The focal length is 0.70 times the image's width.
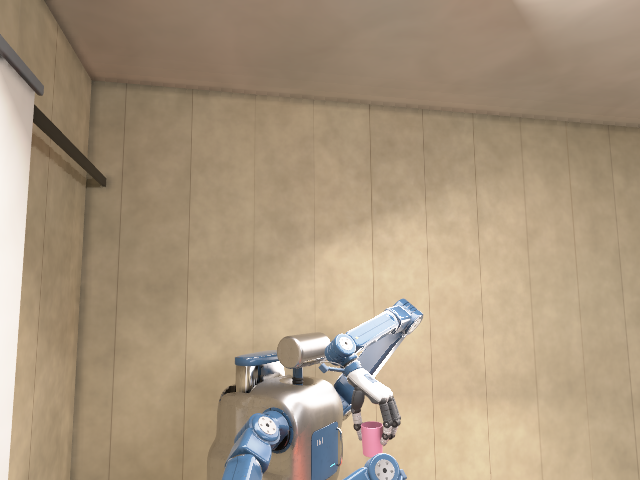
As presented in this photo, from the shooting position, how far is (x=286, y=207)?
221.7 centimetres

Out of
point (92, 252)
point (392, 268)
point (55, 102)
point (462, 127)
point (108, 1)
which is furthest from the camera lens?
point (462, 127)

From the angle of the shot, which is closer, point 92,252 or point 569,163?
point 92,252

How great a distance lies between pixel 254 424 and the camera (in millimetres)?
1417

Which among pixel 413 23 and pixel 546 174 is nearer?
pixel 413 23

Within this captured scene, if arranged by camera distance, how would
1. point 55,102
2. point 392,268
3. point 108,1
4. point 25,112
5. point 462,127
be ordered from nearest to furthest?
point 25,112 → point 108,1 → point 55,102 → point 392,268 → point 462,127

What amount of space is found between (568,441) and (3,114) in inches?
110.28

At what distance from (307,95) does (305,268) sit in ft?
2.85

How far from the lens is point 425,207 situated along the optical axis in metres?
2.38

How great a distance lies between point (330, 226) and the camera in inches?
88.77

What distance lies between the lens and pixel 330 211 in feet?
7.43

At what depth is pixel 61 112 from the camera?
67.16 inches

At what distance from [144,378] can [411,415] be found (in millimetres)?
1275

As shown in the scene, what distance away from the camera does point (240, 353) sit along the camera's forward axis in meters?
2.09

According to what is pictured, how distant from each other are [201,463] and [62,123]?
60.19 inches

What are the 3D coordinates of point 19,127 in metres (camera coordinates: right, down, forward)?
(-0.705, -0.264, 1.059)

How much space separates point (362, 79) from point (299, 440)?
155.9cm

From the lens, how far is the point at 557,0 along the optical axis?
5.066ft

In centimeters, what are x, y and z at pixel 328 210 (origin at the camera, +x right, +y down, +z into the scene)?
(4.3, -14.8, 226.2)

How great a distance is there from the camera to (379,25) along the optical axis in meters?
1.68

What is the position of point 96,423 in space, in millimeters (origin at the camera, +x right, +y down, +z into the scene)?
(-954, 783, 1928)

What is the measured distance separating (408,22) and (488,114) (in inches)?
42.05

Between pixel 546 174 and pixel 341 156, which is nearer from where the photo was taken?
pixel 341 156
